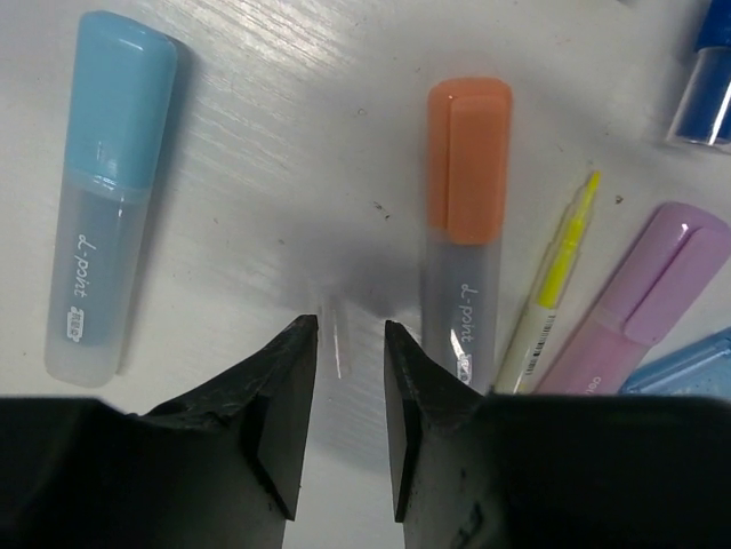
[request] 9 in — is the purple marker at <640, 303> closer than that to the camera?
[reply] yes
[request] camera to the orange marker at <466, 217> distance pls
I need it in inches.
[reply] 5.1 in
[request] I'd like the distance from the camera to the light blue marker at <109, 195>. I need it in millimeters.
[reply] 125 mm
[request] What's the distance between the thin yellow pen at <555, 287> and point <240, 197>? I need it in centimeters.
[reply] 10.7 cm
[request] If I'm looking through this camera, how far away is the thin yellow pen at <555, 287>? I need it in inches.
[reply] 5.9 in
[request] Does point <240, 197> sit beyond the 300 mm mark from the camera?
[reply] no
